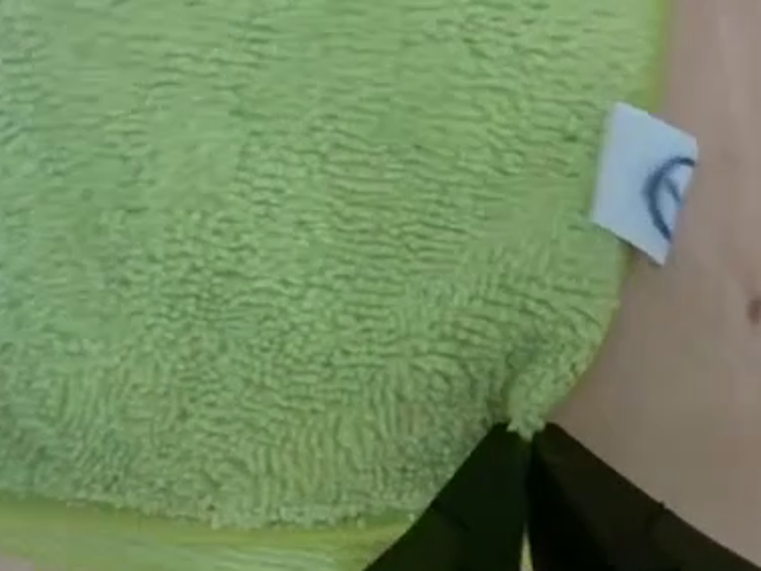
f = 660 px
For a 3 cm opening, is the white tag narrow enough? Yes.
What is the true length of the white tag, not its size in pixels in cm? around 1.8 cm
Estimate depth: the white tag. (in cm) About 9.6 cm from the camera.
